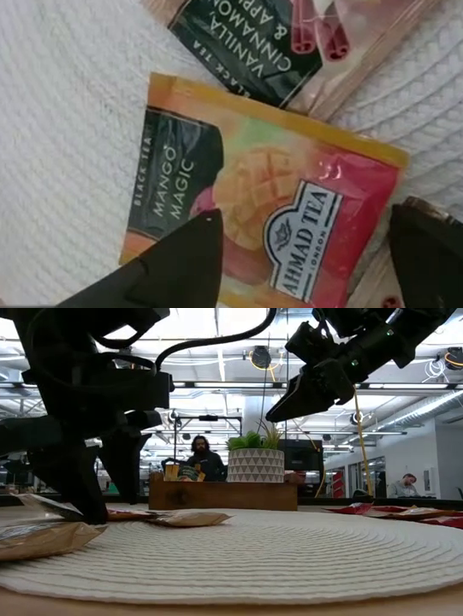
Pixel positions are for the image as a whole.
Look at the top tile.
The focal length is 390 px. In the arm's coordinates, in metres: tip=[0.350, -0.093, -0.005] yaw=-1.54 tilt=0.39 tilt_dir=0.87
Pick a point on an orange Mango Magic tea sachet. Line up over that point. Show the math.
Orange Mango Magic tea sachet: at (276, 217)
Spot straight below the gripper: (303, 216)
Gap right in the image ≈ -0.007 m
Gap up in the image ≈ 0.000 m
Image right, in the arm's axes = (cos(yaw), sin(yaw)) = (cos(-1.54), sin(-1.54)) = (0.031, -1.000)
Image up, in the arm's axes = (-sin(yaw), cos(yaw)) = (1.000, 0.031)
Move = gap right × image right + gap up × image up = -0.007 × (0.031, -1.000) + 0.000 × (1.000, 0.031) = (0.000, 0.007) m
Target = tip + move = (0.350, -0.093) + (0.000, 0.007) = (0.350, -0.086) m
Distance to move = √(0.000² + 0.007²) = 0.007 m
Lined up already (within 0.02 m)? 0.007 < 0.02, so yes
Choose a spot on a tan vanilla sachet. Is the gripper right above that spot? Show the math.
Tan vanilla sachet: at (289, 10)
Spot straight below the gripper: (303, 216)
Gap right in the image ≈ -0.003 m
Gap up in the image ≈ 0.055 m
Image right, in the arm's axes = (cos(yaw), sin(yaw)) = (cos(-1.54), sin(-1.54)) = (0.031, -1.000)
Image up, in the arm's axes = (-sin(yaw), cos(yaw)) = (1.000, 0.031)
Move = gap right × image right + gap up × image up = -0.003 × (0.031, -1.000) + 0.055 × (1.000, 0.031) = (0.055, 0.005) m
Target = tip + move = (0.350, -0.093) + (0.055, 0.005) = (0.405, -0.088) m
Distance to move = √(0.055² + 0.005²) = 0.055 m
Lined up (within 0.02 m)? 0.055 ≥ 0.02, so no
